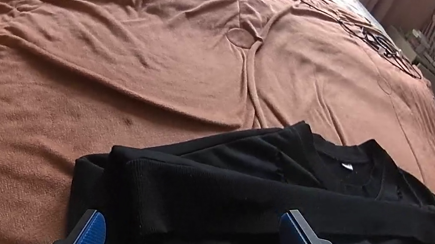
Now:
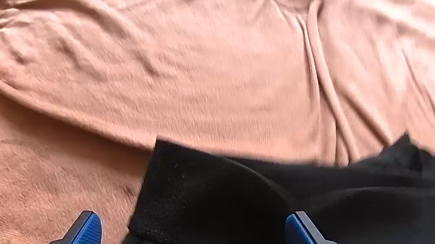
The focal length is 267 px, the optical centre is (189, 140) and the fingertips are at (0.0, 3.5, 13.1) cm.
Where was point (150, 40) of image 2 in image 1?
[144, 46]
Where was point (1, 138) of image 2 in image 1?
[34, 81]
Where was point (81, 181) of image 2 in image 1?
[97, 112]
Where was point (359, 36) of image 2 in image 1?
[283, 68]
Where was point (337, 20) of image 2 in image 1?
[269, 56]
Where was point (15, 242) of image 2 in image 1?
[42, 141]
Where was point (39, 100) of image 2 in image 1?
[67, 62]
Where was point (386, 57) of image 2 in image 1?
[300, 84]
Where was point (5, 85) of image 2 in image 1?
[40, 48]
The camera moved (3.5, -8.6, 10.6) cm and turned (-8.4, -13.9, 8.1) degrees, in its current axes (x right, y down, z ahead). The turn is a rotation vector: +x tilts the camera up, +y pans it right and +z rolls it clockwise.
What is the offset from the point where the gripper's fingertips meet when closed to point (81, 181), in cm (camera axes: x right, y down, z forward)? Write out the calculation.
Match in image 1: (97, 112)
Lens distortion: small
Without the rotation = (97, 112) rotated by (8.4, 13.9, -8.1) degrees = (158, 83)
Disparity in y = 83 - 181 = -98 px
Pixels from centre = 83 - 140 = -57 px
Depth = (focal length * move down - pixels from centre * move ahead) / disparity = (267 * (-8.6) - (-57) * 10.6) / (-98) = (-2296.2 - (-604.2)) / (-98) = -1692 / (-98) = 17.3 cm
Right of the camera ≈ -7.5 cm
Down from the camera ≈ 2.8 cm
From the fingertips = (right, down, depth) - fingertips = (-7.5, 2.8, 17.3) - (0.0, 3.5, 13.1) = (-7.5, -0.7, 4.2) cm
Between the fingers? no
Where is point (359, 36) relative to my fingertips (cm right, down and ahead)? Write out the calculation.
Match in image 1: (283, 68)
Lens distortion: too large to triangulate
Estimated depth ≈ 23.0 cm
Right of the camera ≈ 18.5 cm
Down from the camera ≈ -11.4 cm
From the fingertips = (right, down, depth) - fingertips = (18.5, -11.4, 23.0) - (0.0, 3.5, 13.1) = (18.5, -14.9, 9.9) cm
Between the fingers? no
